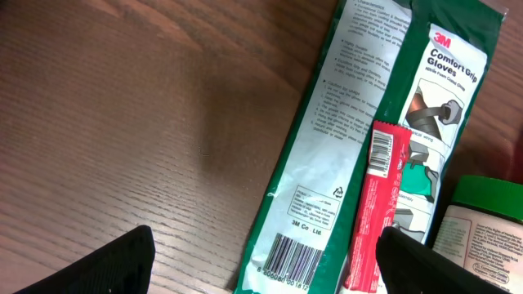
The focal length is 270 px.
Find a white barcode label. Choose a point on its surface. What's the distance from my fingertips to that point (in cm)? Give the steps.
Where the fingertips would meet: pixel (261, 241), depth ≈ 9.5 cm
White barcode label: pixel (382, 138), depth ≈ 19.5 cm
Ahead = object depth - fingertip depth = 19.5 - 9.5 = 10.0 cm
Right of the fingertips ≈ 8.8 cm
Down from the fingertips ≈ -4.0 cm
Total distance = √(ahead² + right² + down²) = √(10.0² + 8.8² + (-4.0)²) = 13.9 cm
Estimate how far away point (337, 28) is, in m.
0.20
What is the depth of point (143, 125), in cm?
18.9
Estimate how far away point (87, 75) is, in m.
0.18
